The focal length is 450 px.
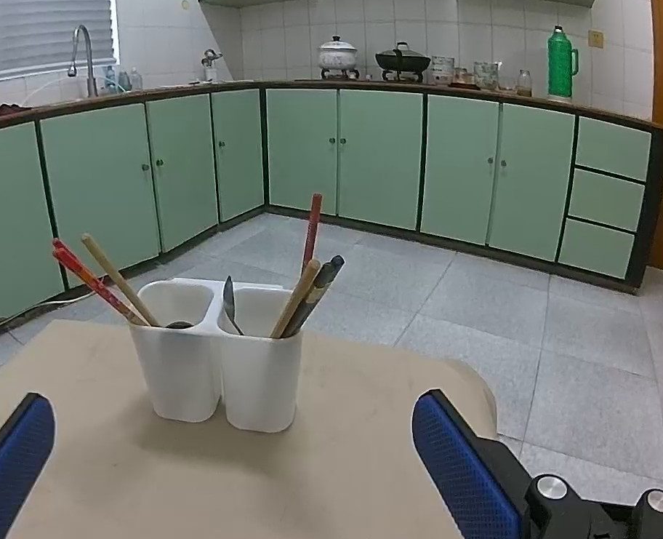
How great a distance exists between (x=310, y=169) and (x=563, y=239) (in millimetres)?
1405

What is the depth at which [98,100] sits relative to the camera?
1.458 meters

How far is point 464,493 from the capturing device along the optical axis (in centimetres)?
9.2

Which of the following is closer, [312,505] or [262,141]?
[312,505]

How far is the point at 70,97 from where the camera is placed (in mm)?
1814

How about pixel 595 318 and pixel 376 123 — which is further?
pixel 376 123

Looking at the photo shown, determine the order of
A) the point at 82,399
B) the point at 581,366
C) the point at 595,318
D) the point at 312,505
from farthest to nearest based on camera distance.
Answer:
the point at 595,318 > the point at 581,366 > the point at 82,399 > the point at 312,505

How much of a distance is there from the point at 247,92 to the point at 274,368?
2.231m

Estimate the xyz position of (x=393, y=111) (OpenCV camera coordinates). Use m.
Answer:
(0.329, -0.765, 2.095)

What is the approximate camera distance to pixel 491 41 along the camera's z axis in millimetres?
2190

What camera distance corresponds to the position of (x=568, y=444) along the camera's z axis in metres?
1.026

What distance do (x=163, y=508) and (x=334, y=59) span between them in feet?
7.993

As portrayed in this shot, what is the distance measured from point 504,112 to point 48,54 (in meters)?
2.169

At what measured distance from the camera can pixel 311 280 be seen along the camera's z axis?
10.83 inches

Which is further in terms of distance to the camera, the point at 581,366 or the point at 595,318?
the point at 595,318

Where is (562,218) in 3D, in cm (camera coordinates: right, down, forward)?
(109.4, -22.7, 188.1)

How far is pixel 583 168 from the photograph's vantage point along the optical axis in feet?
5.728

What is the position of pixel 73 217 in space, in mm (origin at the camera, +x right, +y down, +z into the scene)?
(-971, -204, 1485)

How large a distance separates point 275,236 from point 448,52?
1476mm

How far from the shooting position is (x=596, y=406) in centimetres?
115.3

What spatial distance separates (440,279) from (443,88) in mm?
878

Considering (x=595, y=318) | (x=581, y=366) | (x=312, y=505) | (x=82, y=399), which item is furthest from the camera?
(x=595, y=318)

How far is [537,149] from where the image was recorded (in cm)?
182.3
